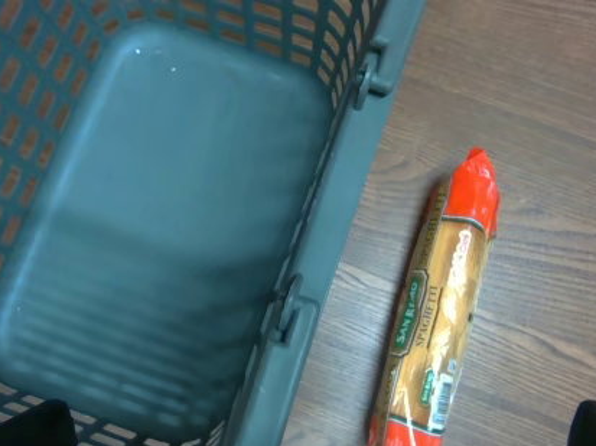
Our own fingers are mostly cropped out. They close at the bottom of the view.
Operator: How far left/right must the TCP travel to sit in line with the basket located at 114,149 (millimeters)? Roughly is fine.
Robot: 188 millimeters left
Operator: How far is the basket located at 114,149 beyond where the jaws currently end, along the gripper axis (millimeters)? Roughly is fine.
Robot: 370 millimeters
